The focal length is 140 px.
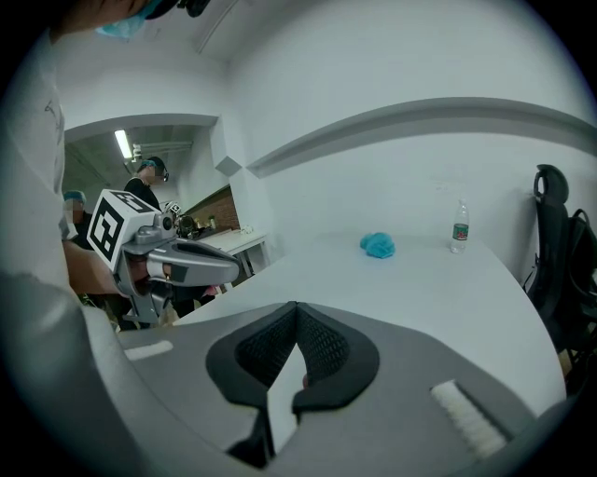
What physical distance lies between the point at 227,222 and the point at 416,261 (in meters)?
2.768

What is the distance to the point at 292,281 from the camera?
522 mm

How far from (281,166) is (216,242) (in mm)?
1026

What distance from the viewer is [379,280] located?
419 mm

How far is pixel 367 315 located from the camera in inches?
12.12

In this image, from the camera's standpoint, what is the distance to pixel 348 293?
40.3cm

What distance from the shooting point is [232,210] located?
2.220 m

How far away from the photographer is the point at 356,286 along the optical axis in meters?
0.424

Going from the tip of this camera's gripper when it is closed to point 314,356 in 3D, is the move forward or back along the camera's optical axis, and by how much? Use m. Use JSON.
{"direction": "back", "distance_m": 0.027}

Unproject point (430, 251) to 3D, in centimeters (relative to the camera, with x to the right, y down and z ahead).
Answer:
(57.5, 6.7, 48.7)

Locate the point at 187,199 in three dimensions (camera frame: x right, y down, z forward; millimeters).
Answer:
(-3501, -1136, 3678)

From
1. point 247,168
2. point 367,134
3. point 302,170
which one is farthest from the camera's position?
point 247,168

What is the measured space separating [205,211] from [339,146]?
341.2 cm

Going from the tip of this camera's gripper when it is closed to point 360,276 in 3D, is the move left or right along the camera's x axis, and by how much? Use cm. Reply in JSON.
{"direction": "right", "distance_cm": 22.4}

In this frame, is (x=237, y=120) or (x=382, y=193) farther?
(x=237, y=120)

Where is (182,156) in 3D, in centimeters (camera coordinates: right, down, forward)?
(-346.1, -236.6, 311.4)

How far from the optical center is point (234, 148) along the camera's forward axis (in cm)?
125.7

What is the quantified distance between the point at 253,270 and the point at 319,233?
1296 millimetres

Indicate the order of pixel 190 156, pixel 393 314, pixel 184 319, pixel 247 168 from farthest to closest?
pixel 190 156
pixel 247 168
pixel 184 319
pixel 393 314

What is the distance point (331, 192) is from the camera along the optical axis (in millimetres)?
1020

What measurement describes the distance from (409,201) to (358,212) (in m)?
0.340

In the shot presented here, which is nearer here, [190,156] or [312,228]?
[312,228]

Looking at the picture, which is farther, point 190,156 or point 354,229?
point 190,156

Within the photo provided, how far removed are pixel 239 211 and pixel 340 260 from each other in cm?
146.2

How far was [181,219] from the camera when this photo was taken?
85.06 inches

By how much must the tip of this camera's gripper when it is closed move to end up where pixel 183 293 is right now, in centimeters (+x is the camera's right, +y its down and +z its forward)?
(-15.5, 2.7, 5.0)

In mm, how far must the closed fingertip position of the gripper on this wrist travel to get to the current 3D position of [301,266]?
522
